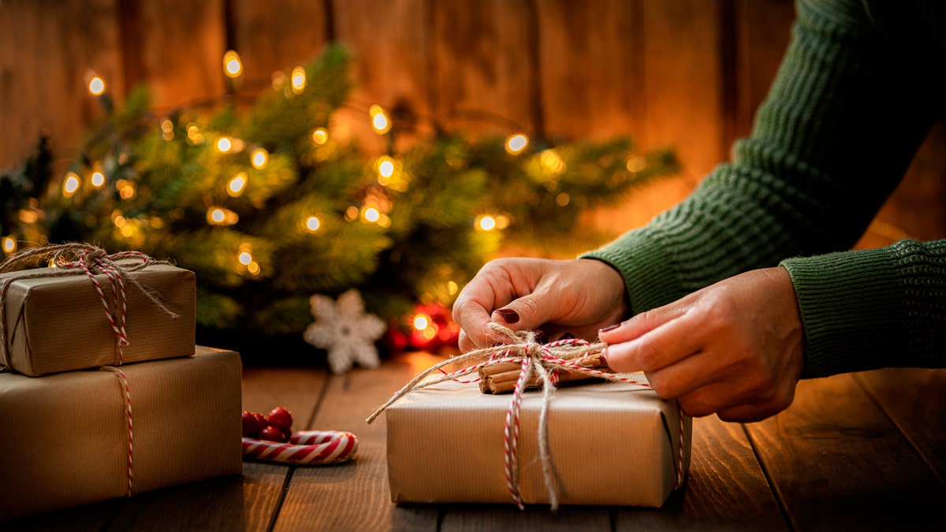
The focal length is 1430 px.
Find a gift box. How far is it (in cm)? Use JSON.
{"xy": [578, 441], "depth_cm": 96.0}
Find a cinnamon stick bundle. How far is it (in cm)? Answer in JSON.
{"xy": [512, 370], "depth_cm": 101.3}
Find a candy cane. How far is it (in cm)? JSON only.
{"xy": [303, 448], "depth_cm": 109.3}
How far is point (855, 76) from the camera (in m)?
1.283
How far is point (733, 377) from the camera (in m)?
0.996
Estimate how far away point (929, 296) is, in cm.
103.7
